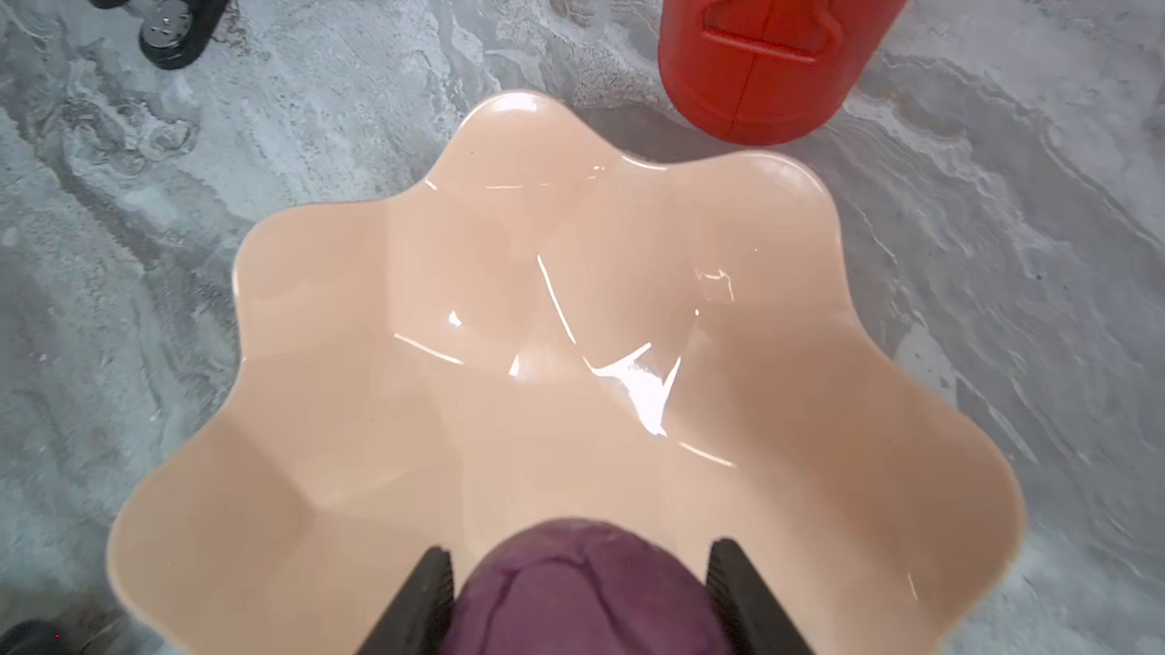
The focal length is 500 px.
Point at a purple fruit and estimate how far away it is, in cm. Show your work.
Pixel: (583, 651)
Opposite edges: (449, 631), (723, 631)
Size in the image = 723 - 449 = 274 px
Real size ≈ 3.8 cm
Depth = focal length * real size / size in the image = 500 * 3.8 / 274 = 6.9 cm
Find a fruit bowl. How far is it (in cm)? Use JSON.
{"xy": [563, 334], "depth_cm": 20.7}
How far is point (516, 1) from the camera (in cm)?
26.2
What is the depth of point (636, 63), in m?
0.246
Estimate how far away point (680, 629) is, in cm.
6.8
